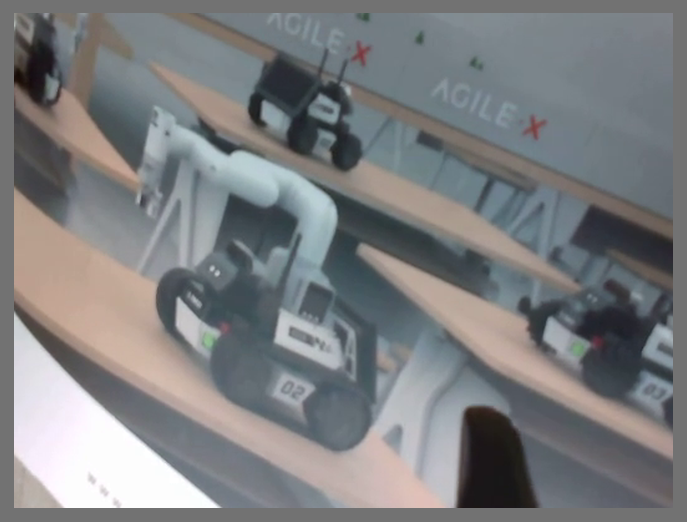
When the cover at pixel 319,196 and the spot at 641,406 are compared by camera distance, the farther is the cover at pixel 319,196.
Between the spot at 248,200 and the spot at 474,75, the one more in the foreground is the spot at 474,75.
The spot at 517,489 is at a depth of 9.1 centimeters.
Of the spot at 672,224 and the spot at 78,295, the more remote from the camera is the spot at 78,295.
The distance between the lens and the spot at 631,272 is 12.9 centimeters.
